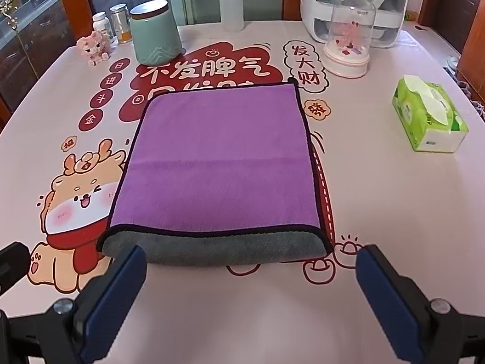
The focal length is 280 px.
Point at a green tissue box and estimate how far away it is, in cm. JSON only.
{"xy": [434, 127], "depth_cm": 38.2}
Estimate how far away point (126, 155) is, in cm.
43.8
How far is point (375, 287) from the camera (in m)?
0.095
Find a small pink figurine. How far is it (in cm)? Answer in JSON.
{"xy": [95, 46], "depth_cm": 61.0}
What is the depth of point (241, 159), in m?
0.420
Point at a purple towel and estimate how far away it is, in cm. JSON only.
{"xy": [220, 184], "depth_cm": 39.2}
